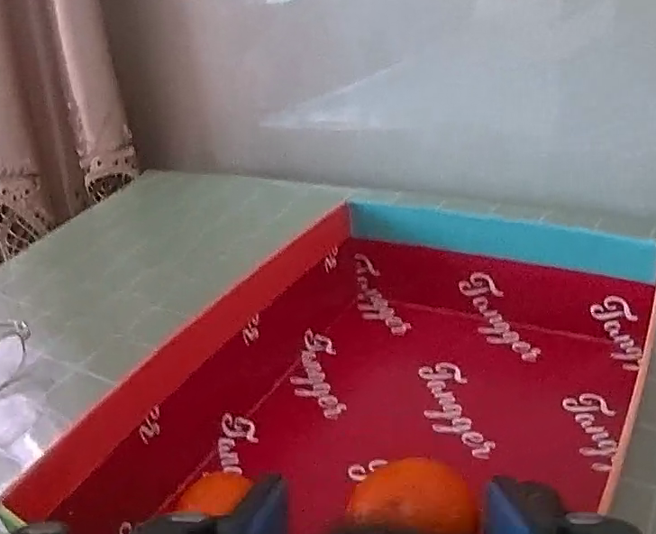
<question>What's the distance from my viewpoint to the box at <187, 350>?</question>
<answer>26.3 centimetres</answer>
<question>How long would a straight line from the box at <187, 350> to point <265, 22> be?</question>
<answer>38.9 centimetres</answer>
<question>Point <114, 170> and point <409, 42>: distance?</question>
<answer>33.2 centimetres</answer>
